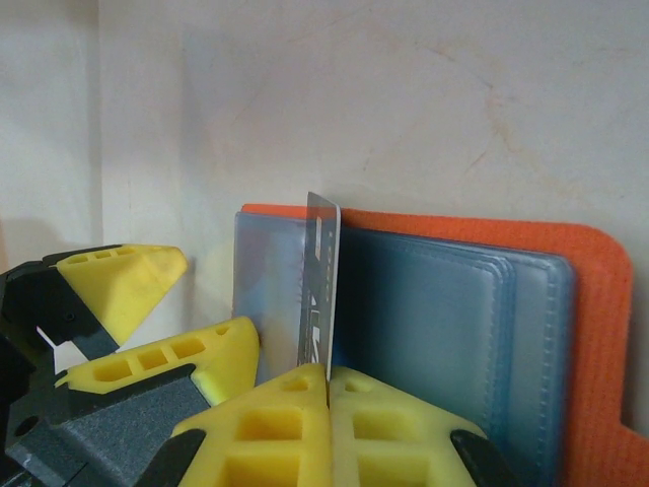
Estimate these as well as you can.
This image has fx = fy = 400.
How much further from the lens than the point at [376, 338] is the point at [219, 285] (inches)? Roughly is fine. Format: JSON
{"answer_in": 4}
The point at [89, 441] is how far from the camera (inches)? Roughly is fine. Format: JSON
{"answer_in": 4}
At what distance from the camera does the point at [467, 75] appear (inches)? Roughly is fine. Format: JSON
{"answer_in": 3}
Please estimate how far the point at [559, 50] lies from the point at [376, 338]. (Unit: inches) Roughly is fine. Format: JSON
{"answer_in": 3}
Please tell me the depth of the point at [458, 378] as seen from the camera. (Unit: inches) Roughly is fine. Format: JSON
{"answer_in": 3}
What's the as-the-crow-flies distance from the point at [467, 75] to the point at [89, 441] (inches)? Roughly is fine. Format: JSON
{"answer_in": 5}
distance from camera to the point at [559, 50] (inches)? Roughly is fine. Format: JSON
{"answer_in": 3}
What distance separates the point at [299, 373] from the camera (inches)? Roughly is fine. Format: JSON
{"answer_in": 3}
